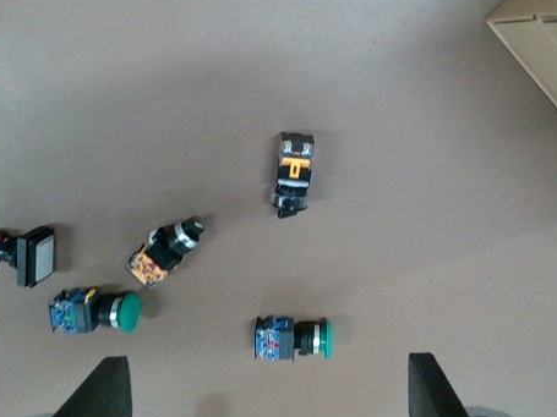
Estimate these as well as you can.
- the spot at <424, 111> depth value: 426mm.
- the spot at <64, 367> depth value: 523mm.
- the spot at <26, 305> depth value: 498mm.
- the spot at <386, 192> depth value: 453mm.
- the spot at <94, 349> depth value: 515mm.
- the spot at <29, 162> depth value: 446mm.
